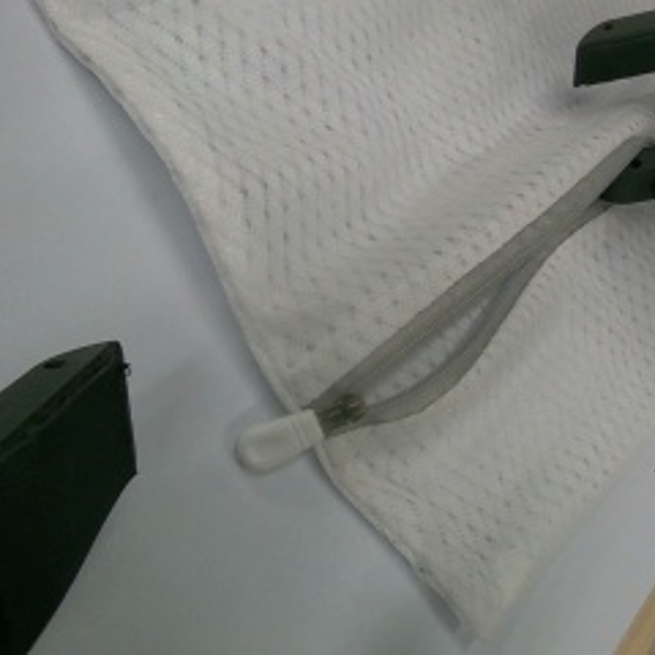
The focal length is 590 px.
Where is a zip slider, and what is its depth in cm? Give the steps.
Location: (282, 438)
Edges: (239, 460), (361, 399)
Apparent size = sqrt((361 - 239)**2 + (460 - 399)**2) = 136 px
Physical size ~ 3.5 cm
Depth = focal length * physical size / apparent size = 590 * 3.5 / 136 = 15.2 cm
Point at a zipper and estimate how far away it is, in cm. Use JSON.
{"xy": [347, 408], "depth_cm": 15.2}
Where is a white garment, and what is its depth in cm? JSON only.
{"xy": [375, 129], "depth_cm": 18.2}
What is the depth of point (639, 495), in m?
0.203
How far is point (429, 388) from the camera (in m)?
0.166
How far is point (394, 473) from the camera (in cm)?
15.8
